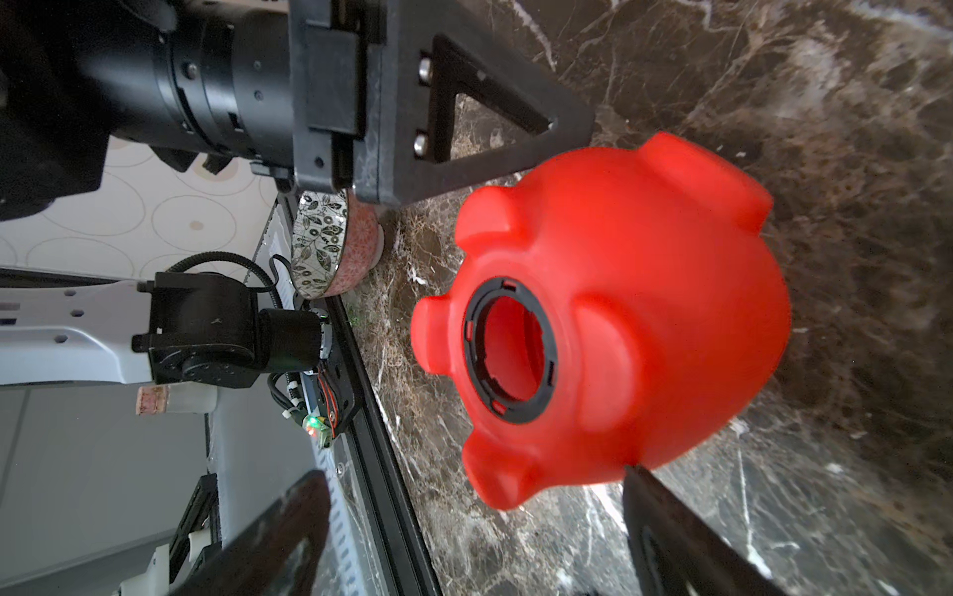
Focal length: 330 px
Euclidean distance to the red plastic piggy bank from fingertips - 56 mm
